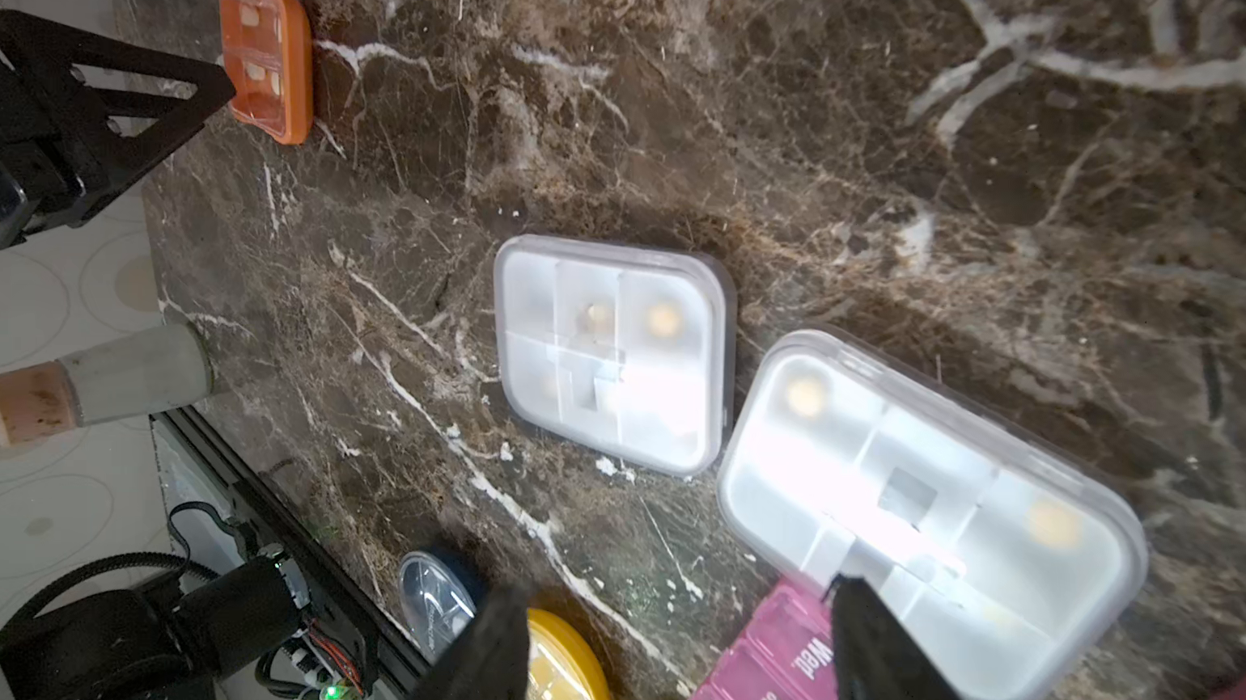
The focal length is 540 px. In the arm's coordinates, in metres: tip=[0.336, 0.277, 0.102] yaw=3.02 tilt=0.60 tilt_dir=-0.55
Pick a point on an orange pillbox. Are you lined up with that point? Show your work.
Orange pillbox: pixel (264, 23)
Spot straight below the gripper: (816, 441)
Offset right in the picture ≈ -0.284 m
Offset up in the picture ≈ 0.134 m
Picture right, in the arm's axes = (cos(yaw), sin(yaw)) = (cos(3.02), sin(3.02)) = (-0.993, 0.121)
Picture up, in the arm's axes = (-sin(yaw), cos(yaw)) = (-0.121, -0.993)
Move = offset right × picture right + offset up × picture up = -0.284 × (-0.993, 0.121) + 0.134 × (-0.121, -0.993) = (0.266, -0.167) m
Target = tip + move = (0.336, 0.277) + (0.266, -0.167) = (0.602, 0.110) m
Length of the move = √(0.266² + (-0.167)²) = 0.314 m
Lined up (within 0.02 m)? 0.314 ≥ 0.02, so no
